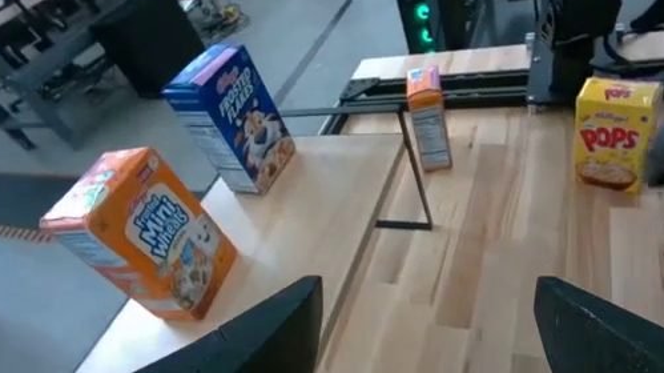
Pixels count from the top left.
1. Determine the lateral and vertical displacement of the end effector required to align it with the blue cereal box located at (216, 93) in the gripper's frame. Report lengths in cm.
left 16.1 cm, up 3.4 cm
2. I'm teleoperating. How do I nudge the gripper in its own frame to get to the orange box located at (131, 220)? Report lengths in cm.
left 18.5 cm, down 4.0 cm, forward 16.9 cm
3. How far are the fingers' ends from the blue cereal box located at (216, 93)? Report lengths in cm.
32.1 cm
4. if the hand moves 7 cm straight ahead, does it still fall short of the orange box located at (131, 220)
yes
